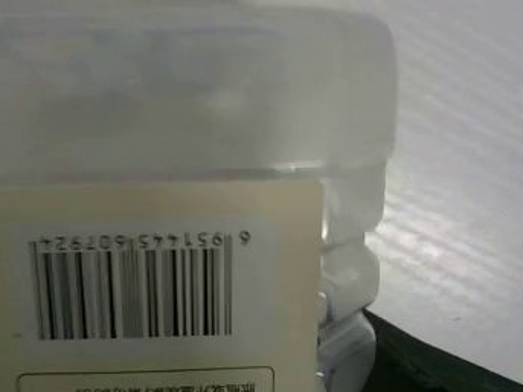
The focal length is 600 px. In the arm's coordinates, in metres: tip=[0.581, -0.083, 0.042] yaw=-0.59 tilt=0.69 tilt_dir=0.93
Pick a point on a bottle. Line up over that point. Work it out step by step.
Bottle: pixel (138, 323)
Spot straight below the gripper: (146, 306)
Offset right in the image: about 0.000 m
Offset up in the image: about 0.018 m (measured parallel to the ground, though from here the point appears below the landing spot)
Image right, in the arm's axes = (cos(yaw), sin(yaw)) = (cos(-0.59), sin(-0.59)) = (0.831, -0.556)
Image up, in the arm's axes = (-sin(yaw), cos(yaw)) = (0.556, 0.831)
Move = offset right * image right + offset up * image up = 0.000 * (0.831, -0.556) + 0.018 * (0.556, 0.831) = (0.010, 0.015) m
New position = tip + move = (0.581, -0.083) + (0.010, 0.015) = (0.591, -0.068) m
Length of the move = sqrt(0.010^2 + 0.015^2) = 0.018 m
Lined up before the move (within 0.02 m)? 0.018 < 0.02, so yes
